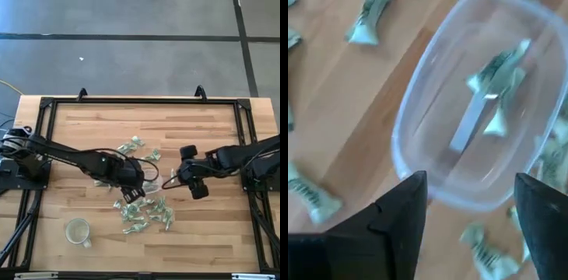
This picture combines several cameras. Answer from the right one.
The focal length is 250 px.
Find the depth of the green-and-white sachet at (497, 74). (in mm) Answer in a sentence.
I'd estimate 216 millimetres.
need to line up on the green-and-white sachet at (497, 74), how much each way
(in mm) Reply in plain English.
28 millimetres to the right and 37 millimetres up to line up with the green-and-white sachet at (497, 74).
